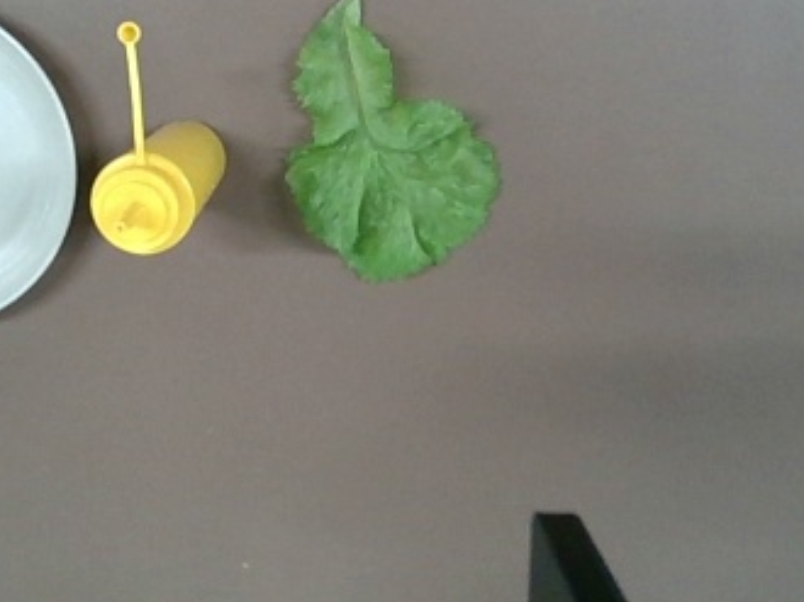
Q: what in-plane offset gets the end effector aligned with the yellow plastic squeeze bottle in the wrist cam view
Roughly is fine. Say it as you would aloud.
A: sixty-two millimetres left, thirty-one millimetres up
Q: tcp to the yellow plastic squeeze bottle along the approach axis, how far
Roughly is fine. Say it as you would aloud.
A: two hundred fifty-eight millimetres
Q: Say the depth of the lettuce. Roughly is fine. Say it as you would aloud.
A: five hundred fifty-six millimetres
Q: If I want the jaws centered on the lettuce vertically in the wrist view, how far up or down do I go? Roughly is fine. Say it as you would aloud.
A: seventeen millimetres up
Q: Please report the left/right offset of the lettuce from the gripper. Roughly is fine. Say it as you would aloud.
A: fifty-five millimetres right
